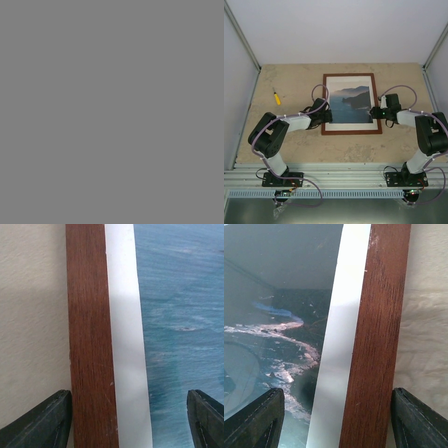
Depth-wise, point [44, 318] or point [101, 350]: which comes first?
Point [101, 350]
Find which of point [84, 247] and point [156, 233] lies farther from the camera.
Point [156, 233]
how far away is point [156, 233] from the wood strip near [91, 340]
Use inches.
3.6 in
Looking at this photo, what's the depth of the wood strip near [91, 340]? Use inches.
3.3 in
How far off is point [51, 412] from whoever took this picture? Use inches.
2.9 in
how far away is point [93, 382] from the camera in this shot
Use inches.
3.2 in
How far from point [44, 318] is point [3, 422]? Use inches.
2.2 in
